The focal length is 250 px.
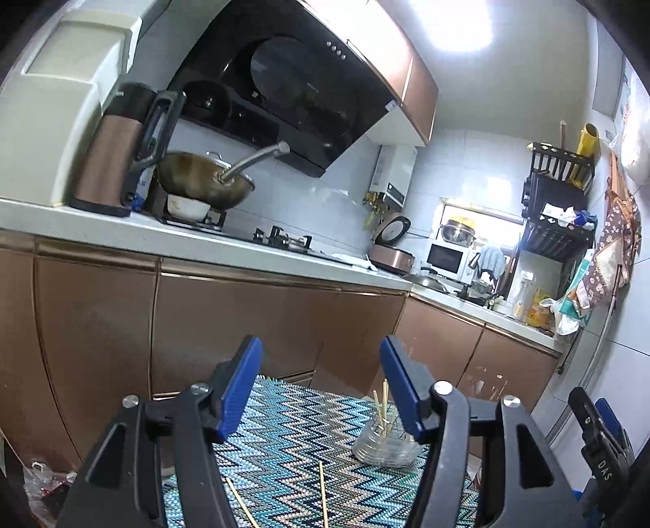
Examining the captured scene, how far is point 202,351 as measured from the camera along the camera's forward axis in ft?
1.680

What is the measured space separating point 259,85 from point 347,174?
3.122ft

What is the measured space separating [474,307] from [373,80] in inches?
45.04

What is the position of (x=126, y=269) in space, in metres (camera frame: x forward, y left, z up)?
(0.340, 0.343, 0.009)

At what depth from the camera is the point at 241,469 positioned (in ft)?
1.050

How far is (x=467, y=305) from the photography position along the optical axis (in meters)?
1.061

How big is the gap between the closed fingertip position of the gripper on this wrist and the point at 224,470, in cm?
38.4

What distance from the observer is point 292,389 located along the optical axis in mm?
623

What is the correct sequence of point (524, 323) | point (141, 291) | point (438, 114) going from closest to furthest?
point (141, 291) → point (524, 323) → point (438, 114)

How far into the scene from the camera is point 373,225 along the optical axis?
1.824 m

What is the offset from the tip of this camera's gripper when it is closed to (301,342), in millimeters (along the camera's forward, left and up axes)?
(630, 62, -181)

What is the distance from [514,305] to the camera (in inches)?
50.97

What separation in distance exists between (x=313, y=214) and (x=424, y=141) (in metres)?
0.837

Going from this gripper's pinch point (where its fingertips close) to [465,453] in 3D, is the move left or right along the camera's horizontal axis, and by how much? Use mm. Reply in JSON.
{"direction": "right", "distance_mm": 41}

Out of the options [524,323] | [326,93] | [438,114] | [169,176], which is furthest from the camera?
[438,114]

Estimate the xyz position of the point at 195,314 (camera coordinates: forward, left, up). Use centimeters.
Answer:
(47.5, 26.6, -8.5)

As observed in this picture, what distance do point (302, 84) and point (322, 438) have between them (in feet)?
3.542

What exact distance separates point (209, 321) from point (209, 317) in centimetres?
1.0

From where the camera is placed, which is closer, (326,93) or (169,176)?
(169,176)

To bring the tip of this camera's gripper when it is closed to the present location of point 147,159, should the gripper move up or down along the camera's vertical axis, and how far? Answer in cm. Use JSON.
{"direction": "up", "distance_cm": 24.1}

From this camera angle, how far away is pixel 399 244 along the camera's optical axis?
1917 mm

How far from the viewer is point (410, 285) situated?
1241 mm

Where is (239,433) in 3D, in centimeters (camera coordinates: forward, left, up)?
(40.7, 16.6, -32.0)

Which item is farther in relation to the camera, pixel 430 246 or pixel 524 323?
pixel 430 246

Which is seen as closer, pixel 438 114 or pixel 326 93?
pixel 326 93

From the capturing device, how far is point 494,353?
93.8 centimetres

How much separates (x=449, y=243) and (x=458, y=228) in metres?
0.137
